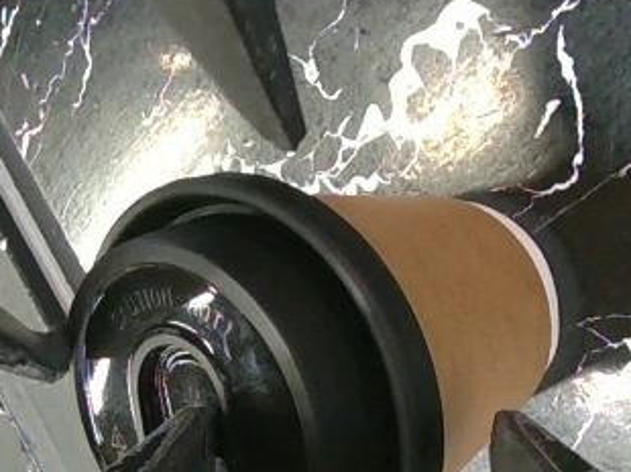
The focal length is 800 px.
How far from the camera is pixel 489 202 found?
0.216 meters

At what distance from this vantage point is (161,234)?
0.476ft

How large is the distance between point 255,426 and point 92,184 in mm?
217

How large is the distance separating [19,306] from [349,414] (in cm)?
28.9

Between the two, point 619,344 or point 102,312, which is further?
point 619,344

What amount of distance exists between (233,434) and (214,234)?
0.035 meters

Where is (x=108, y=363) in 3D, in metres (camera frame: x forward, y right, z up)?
(0.159, -0.041, -0.025)

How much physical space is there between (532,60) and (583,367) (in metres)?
0.080

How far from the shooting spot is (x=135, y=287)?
0.151m

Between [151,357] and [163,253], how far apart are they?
2.3cm

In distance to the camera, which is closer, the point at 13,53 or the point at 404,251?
the point at 404,251

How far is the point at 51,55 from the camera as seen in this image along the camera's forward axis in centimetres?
33.4

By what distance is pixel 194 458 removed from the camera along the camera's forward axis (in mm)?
126

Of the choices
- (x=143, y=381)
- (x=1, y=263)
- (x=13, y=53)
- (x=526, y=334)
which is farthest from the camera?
(x=1, y=263)

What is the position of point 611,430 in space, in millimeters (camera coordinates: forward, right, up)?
(202, 78, -51)

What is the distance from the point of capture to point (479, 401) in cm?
15.6

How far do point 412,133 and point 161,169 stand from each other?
0.111m

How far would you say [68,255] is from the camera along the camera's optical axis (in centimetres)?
35.3

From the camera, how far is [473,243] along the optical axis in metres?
0.177

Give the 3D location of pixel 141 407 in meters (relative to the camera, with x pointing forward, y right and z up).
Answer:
(0.154, -0.034, -0.034)

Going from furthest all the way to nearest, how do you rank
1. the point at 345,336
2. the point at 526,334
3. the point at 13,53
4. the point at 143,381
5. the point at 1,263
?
the point at 1,263 > the point at 13,53 > the point at 526,334 > the point at 143,381 > the point at 345,336

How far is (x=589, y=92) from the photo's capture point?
0.195m

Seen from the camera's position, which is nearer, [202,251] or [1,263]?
[202,251]
